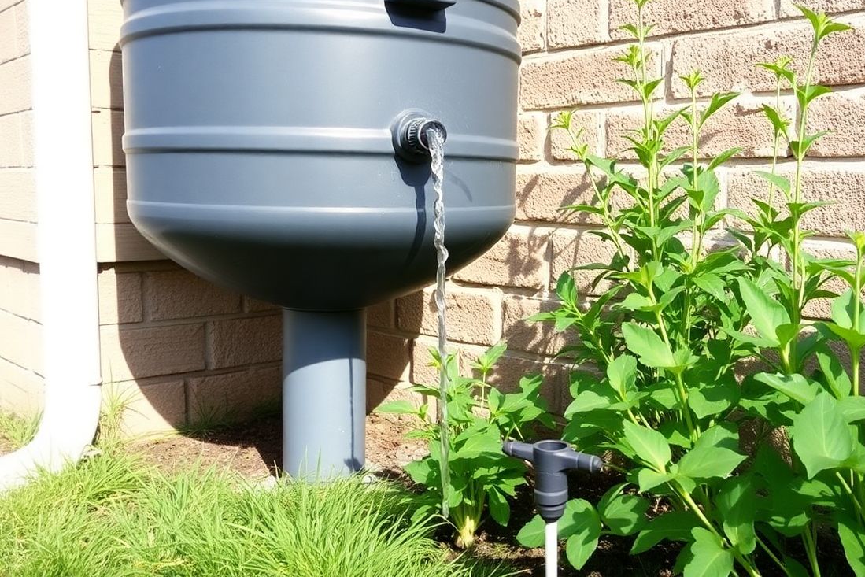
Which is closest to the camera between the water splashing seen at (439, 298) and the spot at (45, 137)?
the water splashing seen at (439, 298)

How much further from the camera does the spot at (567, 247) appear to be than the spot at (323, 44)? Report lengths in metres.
roughly 0.25 m

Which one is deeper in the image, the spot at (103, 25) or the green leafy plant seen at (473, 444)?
the spot at (103, 25)

